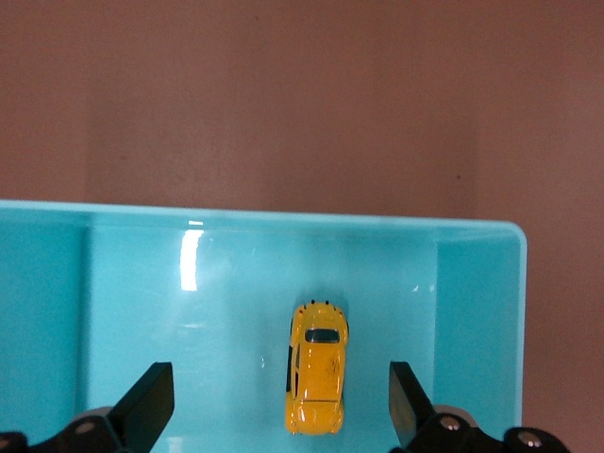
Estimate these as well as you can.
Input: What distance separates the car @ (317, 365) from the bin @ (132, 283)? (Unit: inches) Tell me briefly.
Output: The segment joining the car @ (317, 365) and the bin @ (132, 283) has a length of 6.1 inches.
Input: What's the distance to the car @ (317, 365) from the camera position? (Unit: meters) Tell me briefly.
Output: The distance from the camera to the car @ (317, 365) is 0.253 meters.
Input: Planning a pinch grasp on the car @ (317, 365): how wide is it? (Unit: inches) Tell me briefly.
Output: Side to side, the width of the car @ (317, 365) is about 1.6 inches.
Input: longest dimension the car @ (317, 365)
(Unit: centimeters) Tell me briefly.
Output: Lengthwise, the car @ (317, 365) comes in at around 9.1 centimeters.
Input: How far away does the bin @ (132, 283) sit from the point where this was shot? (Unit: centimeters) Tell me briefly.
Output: From where the picture was taken, the bin @ (132, 283) is about 28.1 centimeters away.
